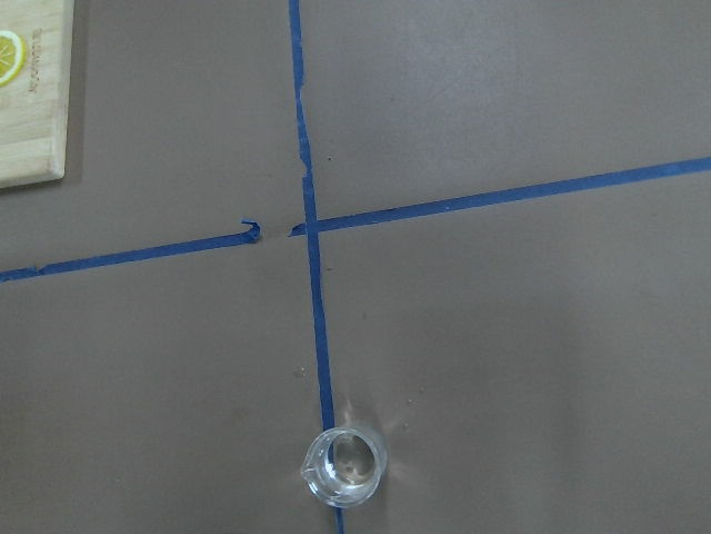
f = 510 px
> At what distance from the camera does point (549, 312) appear in cm? Number only.
38.4
> Point (36, 454) and point (127, 29): which one is nearer to the camera?
point (36, 454)
> Estimate how far from the lens point (260, 466) is. (in cm) Number only.
40.2
> Tell me how far it is between point (260, 466) and point (549, 312). (in cm) Number only.
25.2
> Under 30 centimetres from the camera, point (661, 211)?
No
> Tell me the distance from the camera to point (691, 39). (in cm) Number only.
40.2
> What's the camera's distance to point (542, 128) in cm? Number only.
41.1
> If you measured straight from point (691, 39) to point (36, 454) with a ruler, what would you get in cm? Number only.
63.9
